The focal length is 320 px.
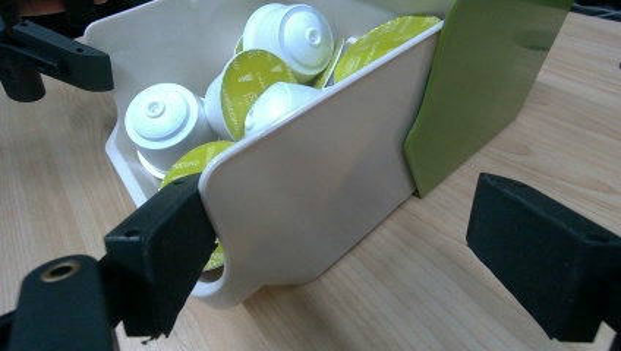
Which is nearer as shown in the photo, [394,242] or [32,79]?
[394,242]

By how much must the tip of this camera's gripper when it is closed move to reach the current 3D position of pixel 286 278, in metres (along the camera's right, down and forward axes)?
(-0.020, 0.040, 0.037)

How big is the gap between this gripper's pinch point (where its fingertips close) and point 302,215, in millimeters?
13

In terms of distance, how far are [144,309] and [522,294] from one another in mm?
86

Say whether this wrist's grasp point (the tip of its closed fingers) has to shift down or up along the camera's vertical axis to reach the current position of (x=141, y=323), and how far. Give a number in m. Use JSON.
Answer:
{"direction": "down", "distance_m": 0.021}

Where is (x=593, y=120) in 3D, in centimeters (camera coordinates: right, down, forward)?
(21.5, -4.2, 23.8)

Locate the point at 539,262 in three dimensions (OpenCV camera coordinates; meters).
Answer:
(0.052, 0.020, 0.071)

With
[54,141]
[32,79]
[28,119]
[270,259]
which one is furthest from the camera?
[28,119]

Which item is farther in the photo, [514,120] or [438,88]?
[514,120]

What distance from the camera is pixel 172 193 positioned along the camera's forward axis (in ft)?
0.241

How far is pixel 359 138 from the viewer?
0.374 feet

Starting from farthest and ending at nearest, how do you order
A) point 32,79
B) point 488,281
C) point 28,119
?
point 28,119
point 32,79
point 488,281

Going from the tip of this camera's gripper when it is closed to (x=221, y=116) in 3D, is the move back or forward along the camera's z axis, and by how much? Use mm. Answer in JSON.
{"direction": "forward", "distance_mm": 36}

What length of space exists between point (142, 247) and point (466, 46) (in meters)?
0.135

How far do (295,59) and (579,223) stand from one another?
0.466ft

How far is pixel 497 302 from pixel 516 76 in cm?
13.1

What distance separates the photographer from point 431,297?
0.162 metres

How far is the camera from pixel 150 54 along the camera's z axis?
0.173 metres

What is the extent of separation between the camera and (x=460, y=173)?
0.215 meters

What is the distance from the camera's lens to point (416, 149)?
0.153 m

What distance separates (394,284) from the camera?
169 millimetres

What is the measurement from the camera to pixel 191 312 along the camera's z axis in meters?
0.168

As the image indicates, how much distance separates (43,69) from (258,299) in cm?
15.6

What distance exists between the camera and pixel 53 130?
11.60 inches

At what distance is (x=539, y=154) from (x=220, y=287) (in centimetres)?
22.9

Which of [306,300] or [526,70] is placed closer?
[306,300]

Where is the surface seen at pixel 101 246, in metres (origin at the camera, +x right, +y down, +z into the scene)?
(-0.133, 0.045, 0.202)
